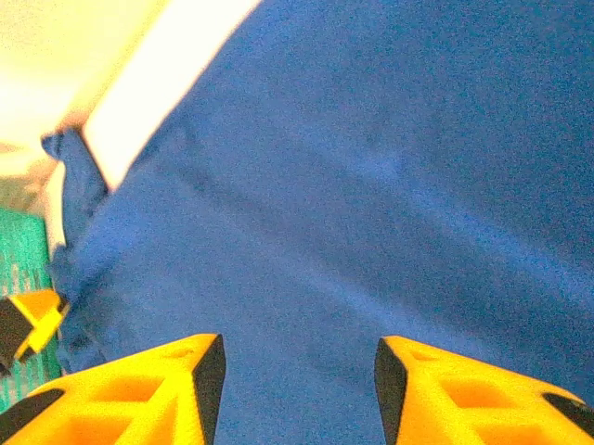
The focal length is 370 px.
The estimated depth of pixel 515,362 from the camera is 4.7 in.
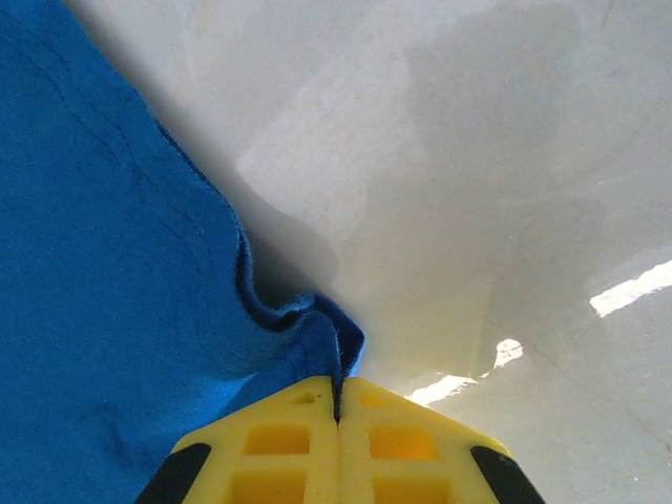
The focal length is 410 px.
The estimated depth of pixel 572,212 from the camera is 3.1 in.
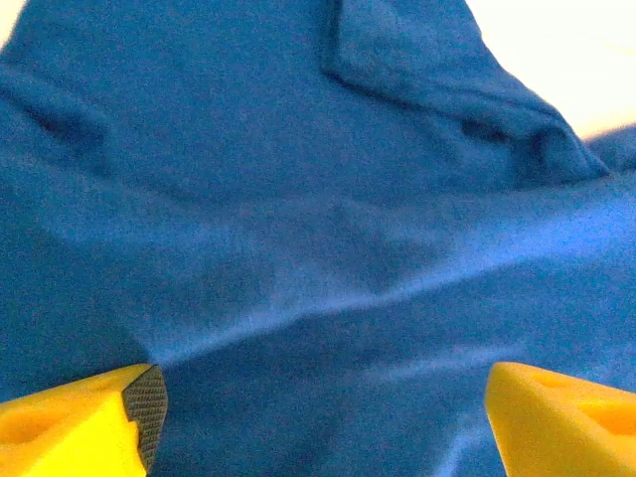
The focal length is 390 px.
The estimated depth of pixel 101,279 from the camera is 4.0 in.
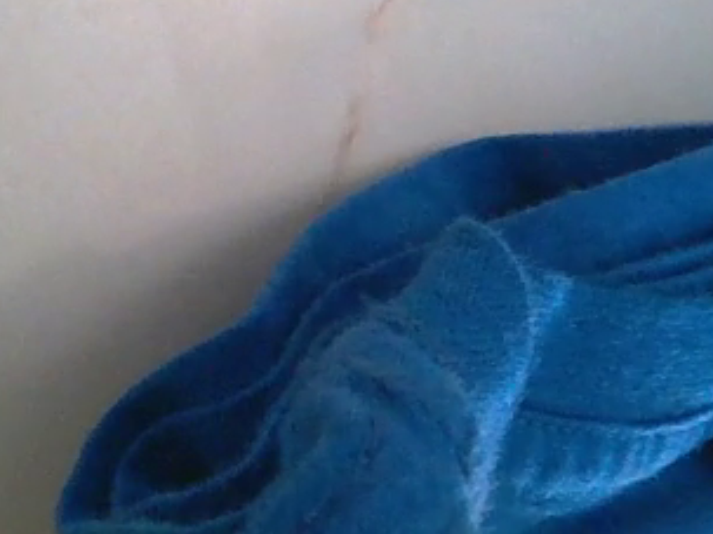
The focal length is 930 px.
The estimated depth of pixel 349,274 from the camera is 4.3 in.
